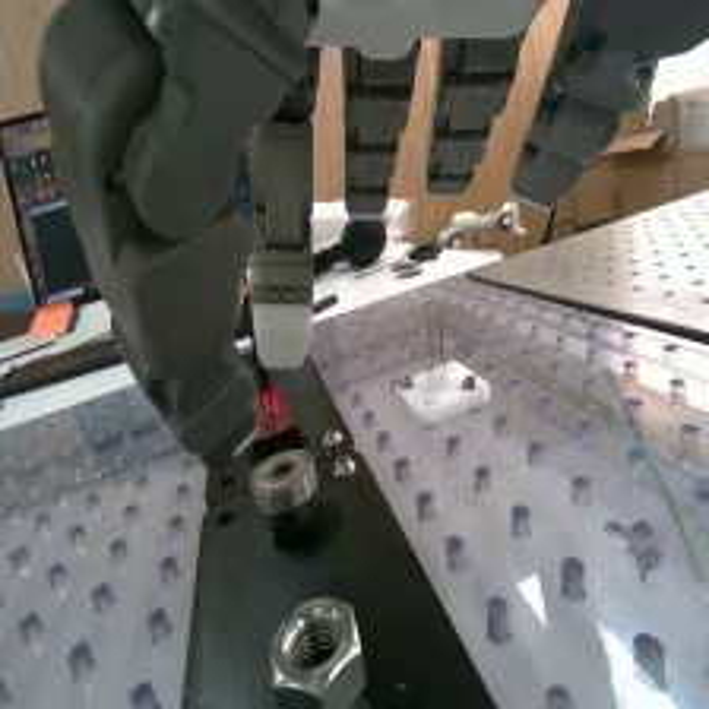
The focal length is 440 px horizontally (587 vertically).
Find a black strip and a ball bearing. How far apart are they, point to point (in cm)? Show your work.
Black strip: at (378, 593), depth ~ 12.3 cm
Ball bearing: at (286, 479), depth ~ 15.2 cm
Offset in the image plane ~ 3.6 cm
Depth offset = 15.2 - 12.3 = 2.9 cm
Distance = sqrt(offset in the image plane**2 + depth offset**2) = sqrt(3.6**2 + 2.9**2) = 4.6 cm
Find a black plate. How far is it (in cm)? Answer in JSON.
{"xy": [229, 634], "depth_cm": 12.2}
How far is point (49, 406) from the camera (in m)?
0.66
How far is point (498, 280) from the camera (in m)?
0.41
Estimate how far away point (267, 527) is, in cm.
16.1
